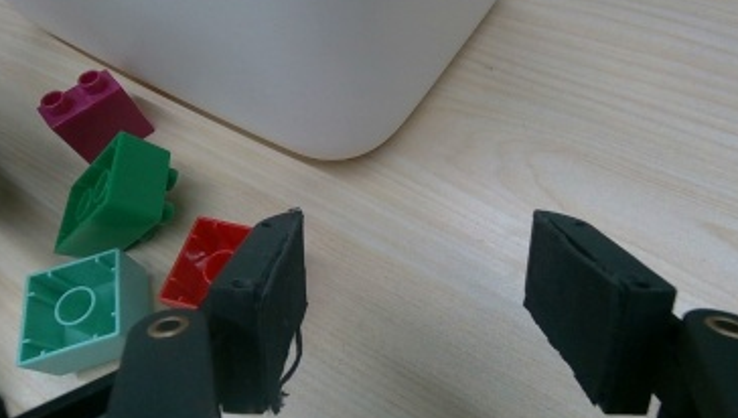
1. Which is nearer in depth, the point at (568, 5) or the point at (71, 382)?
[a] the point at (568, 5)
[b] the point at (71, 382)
b
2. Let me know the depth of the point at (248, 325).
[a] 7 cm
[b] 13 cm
a
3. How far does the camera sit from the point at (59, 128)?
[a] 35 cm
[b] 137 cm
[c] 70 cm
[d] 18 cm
d
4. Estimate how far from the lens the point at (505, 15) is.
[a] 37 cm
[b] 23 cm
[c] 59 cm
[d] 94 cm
b
